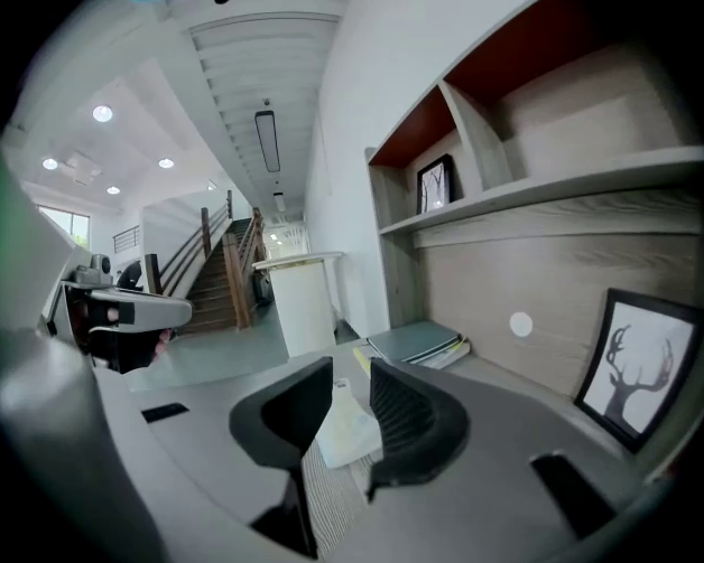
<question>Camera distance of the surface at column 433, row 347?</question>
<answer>37.2 centimeters.</answer>
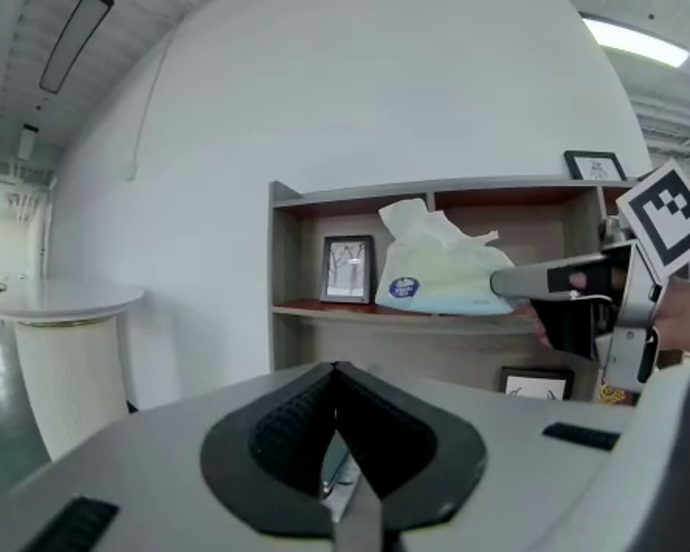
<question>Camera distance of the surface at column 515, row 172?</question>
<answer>41.9 centimeters.</answer>
